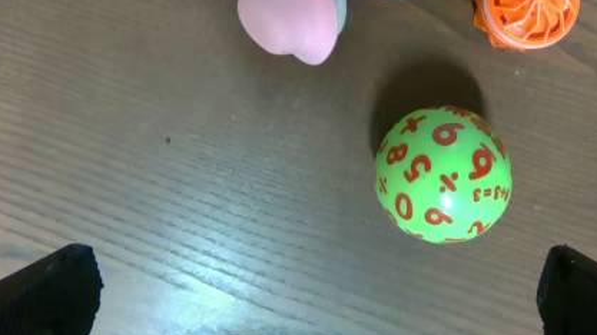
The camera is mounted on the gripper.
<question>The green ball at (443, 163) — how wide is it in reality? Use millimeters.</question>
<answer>Approx. 60mm</answer>
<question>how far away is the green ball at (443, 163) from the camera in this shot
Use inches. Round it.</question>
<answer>Approx. 8in</answer>
